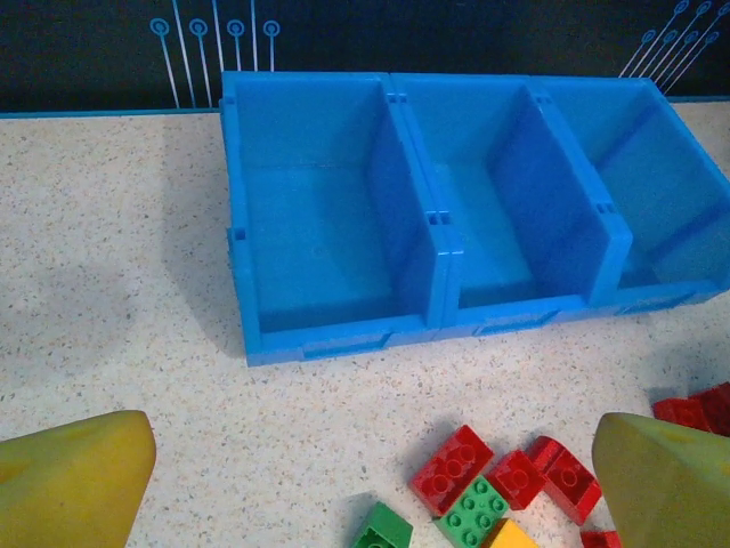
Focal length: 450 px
The way the tray at column 439, row 246 must go, vertically in the frame, to land at the red brick at column 454, row 468 is down.
In the image, the sideways direction toward the tray at column 439, row 246 for the gripper is right.
In the image, the sideways direction away from the red brick at column 454, row 468 for the gripper is left.
